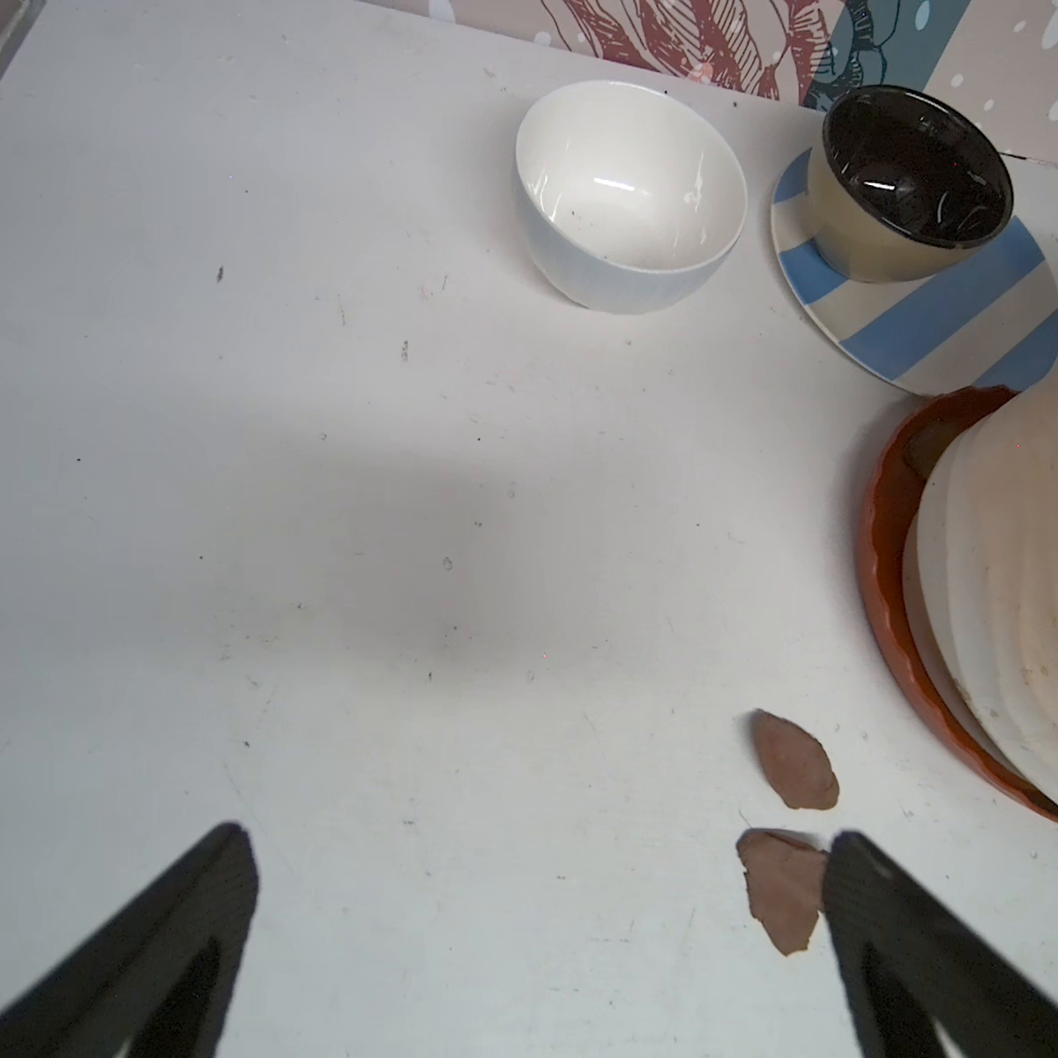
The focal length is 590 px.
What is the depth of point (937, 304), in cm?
37.8
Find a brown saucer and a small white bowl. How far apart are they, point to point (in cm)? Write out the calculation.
Brown saucer: pixel (951, 413), depth ~ 33.3 cm
Small white bowl: pixel (634, 192), depth ~ 33.5 cm
Offset in the image plane ~ 21.3 cm
Depth offset = 33.5 - 33.3 = 0.2 cm
Total distance = sqrt(offset in the image plane**2 + depth offset**2) = sqrt(21.3**2 + 0.2**2) = 21.3 cm
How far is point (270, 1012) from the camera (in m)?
0.21
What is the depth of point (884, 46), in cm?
44.1
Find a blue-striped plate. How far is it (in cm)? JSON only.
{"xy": [945, 332], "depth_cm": 37.1}
